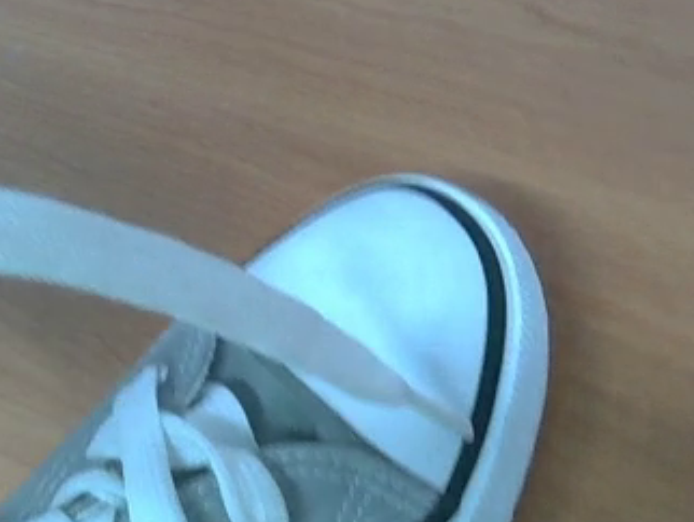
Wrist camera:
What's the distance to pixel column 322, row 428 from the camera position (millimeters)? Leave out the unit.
160
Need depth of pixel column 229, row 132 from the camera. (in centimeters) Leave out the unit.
27
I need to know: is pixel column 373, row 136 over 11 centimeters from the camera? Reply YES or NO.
YES
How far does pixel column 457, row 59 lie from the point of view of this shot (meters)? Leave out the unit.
0.25
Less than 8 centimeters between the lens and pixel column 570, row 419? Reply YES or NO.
NO
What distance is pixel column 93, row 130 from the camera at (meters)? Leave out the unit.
0.29
